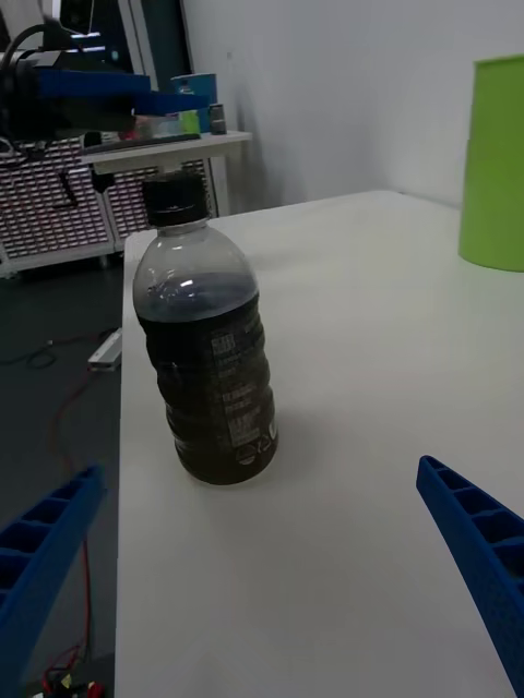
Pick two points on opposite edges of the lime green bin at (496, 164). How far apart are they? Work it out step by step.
Physical size ≈ 22.5 cm
Edges: (491, 59), (491, 267)
Size in the image = 267 − 59 = 208 px
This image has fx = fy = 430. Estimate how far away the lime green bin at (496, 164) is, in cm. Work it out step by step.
Distance = focal length × physical size ÷ size in the image = 430 × 22.5 ÷ 208 = 46.5 cm
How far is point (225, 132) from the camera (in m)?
1.66
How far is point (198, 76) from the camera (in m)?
1.82
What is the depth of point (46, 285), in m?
3.39
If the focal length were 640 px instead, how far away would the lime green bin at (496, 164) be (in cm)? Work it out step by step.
Distance = focal length × physical size ÷ size in the image = 640 × 22.5 ÷ 208 = 69.2 cm
